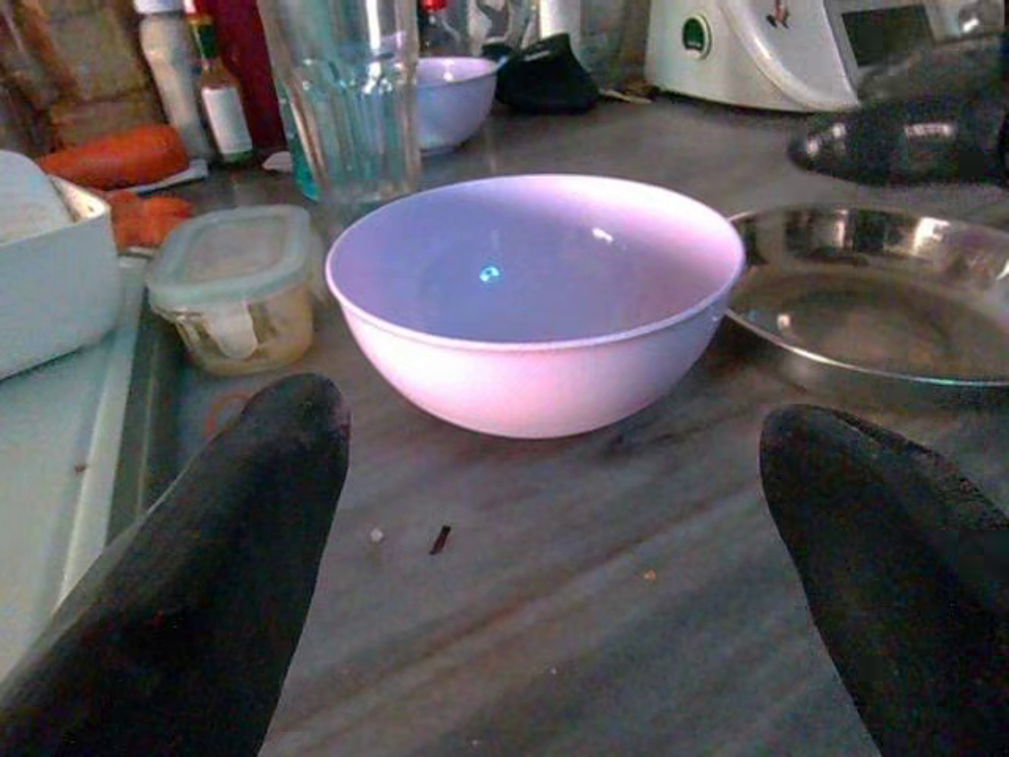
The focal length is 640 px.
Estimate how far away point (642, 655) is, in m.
0.163
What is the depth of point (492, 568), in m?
0.188
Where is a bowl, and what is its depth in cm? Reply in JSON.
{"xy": [527, 306], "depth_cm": 27.4}
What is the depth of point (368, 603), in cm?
17.9
